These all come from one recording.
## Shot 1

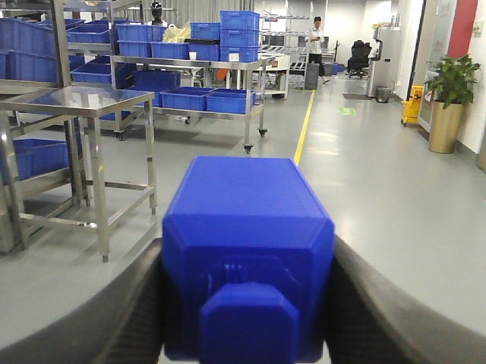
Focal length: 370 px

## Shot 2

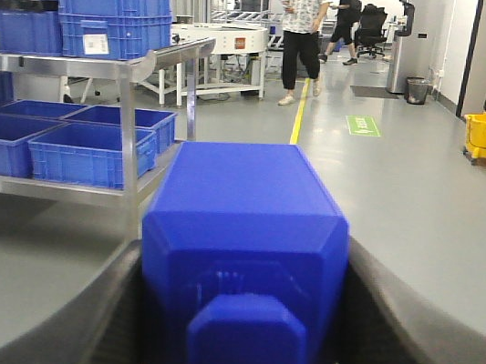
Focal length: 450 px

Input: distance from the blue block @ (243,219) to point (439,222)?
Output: Between the blue block @ (243,219) and point (439,222), the distance is 2602 mm.
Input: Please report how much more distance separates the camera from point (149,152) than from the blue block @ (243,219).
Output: Subtracting the depth of the blue block @ (243,219) from that of point (149,152) gives 1806 mm.
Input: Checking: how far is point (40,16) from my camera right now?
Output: From the look of it, point (40,16) is 1667 mm from the camera.
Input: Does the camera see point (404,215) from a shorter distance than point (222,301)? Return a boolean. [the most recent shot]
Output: false
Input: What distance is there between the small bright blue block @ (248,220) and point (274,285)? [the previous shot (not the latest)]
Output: Taking depth into account, the small bright blue block @ (248,220) and point (274,285) are 18 mm apart.
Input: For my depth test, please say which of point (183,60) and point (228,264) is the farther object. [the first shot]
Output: Out of point (183,60) and point (228,264), the one further from the camera is point (183,60).
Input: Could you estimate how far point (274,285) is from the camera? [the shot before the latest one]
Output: The z-distance from the camera to point (274,285) is 89 mm.
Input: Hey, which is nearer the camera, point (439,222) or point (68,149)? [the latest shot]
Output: Point (439,222) and point (68,149) differ in depth, and the closer of them is point (68,149).
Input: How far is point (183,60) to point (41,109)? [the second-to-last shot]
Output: The distance separating point (183,60) and point (41,109) is roughly 2114 mm.
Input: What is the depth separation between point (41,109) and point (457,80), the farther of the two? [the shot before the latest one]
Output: The depth offset of point (457,80) relative to point (41,109) is 2036 mm.
